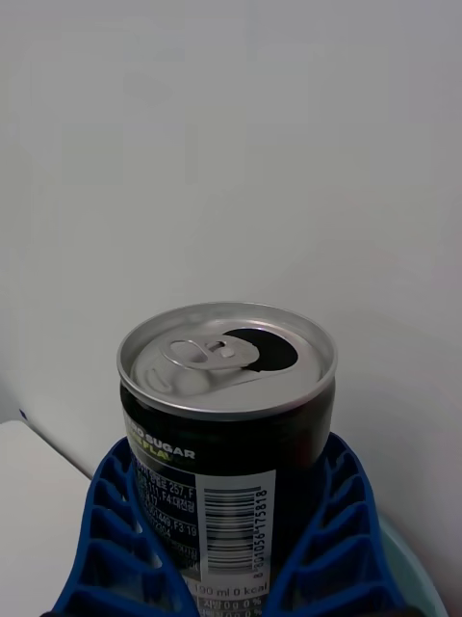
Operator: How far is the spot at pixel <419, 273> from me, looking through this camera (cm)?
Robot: Roughly 15.4 cm.
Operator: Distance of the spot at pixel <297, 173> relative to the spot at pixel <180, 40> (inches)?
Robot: It's about 3.7 in.
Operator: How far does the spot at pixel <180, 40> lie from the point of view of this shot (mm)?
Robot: Roughly 189 mm.
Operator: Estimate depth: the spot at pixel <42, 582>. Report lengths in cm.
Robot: The camera is 41.3 cm from the spot at pixel <42, 582>.
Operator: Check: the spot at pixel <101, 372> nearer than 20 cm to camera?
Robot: No
